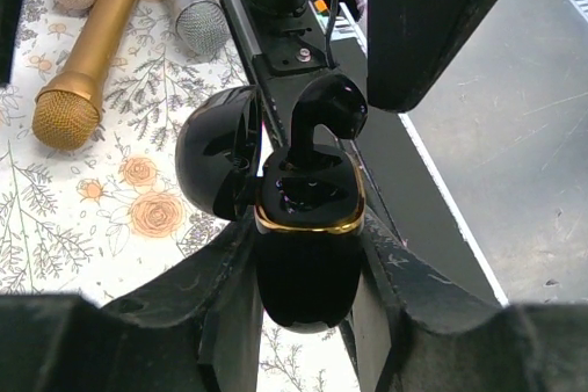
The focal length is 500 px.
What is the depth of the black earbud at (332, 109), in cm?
12.7
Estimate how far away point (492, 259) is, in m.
0.430
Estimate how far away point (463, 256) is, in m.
0.423
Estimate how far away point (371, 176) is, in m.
0.450
